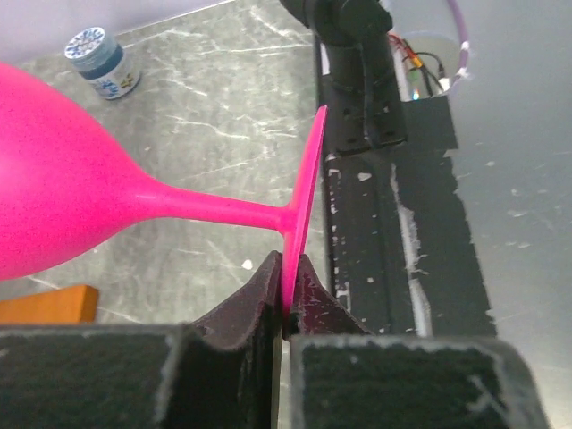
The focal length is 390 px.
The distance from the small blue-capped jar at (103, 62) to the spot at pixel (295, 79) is 247 millimeters.
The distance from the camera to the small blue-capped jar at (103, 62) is 496 millimeters.
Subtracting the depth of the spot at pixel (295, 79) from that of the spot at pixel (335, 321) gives -367 millimeters.
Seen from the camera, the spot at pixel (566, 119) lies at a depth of 317 millimeters.
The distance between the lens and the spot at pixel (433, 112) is 363 millimeters.
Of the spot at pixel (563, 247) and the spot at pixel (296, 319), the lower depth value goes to the spot at pixel (296, 319).
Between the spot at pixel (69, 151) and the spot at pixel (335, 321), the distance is 93 millimeters.
